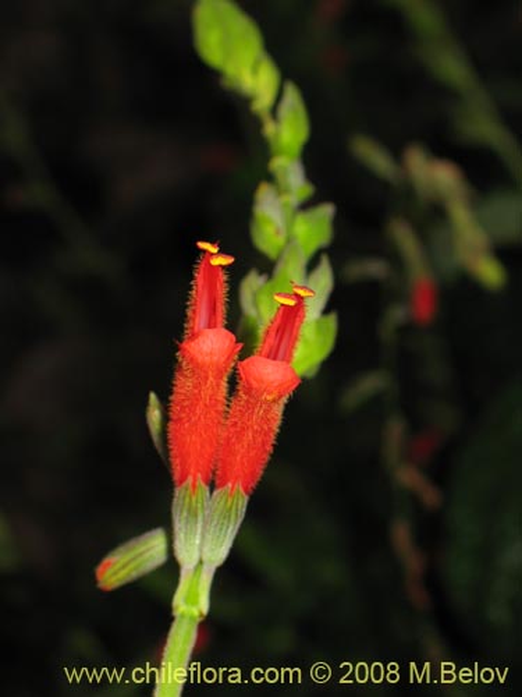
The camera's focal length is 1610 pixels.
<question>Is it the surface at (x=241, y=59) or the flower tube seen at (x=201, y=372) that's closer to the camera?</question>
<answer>the flower tube seen at (x=201, y=372)</answer>
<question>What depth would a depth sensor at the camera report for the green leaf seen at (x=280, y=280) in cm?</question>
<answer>~16.7 centimeters</answer>
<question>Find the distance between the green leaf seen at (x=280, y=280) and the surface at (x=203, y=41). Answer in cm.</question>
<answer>~3.6 centimeters</answer>
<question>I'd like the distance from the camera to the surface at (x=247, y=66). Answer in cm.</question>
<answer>~18.7 centimeters</answer>
